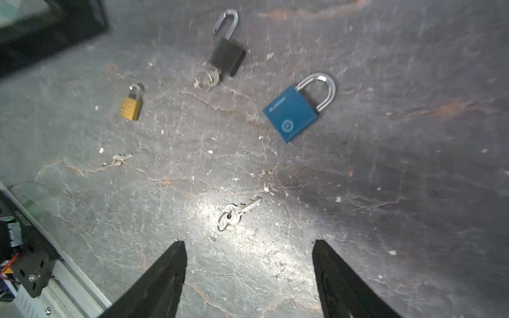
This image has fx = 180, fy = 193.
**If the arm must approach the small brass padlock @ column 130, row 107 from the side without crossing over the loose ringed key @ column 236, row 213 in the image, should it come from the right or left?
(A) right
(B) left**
(B)

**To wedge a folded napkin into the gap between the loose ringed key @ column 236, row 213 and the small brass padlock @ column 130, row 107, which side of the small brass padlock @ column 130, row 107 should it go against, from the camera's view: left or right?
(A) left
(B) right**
(B)

